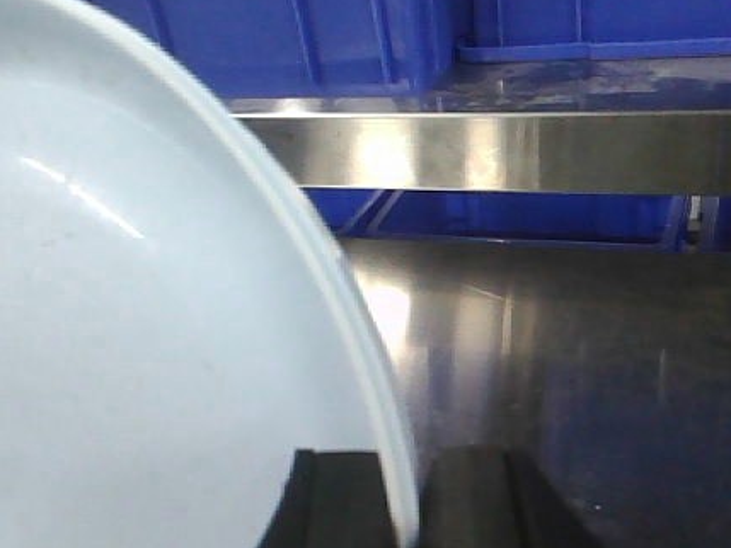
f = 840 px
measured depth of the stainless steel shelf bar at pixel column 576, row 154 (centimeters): 55.8
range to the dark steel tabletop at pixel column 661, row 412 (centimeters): 44.5
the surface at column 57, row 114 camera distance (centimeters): 15.0
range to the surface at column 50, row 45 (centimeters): 14.2
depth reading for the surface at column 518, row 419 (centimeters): 46.2
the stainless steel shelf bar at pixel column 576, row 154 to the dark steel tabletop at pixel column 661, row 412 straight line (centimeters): 19.3
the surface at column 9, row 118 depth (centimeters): 15.4
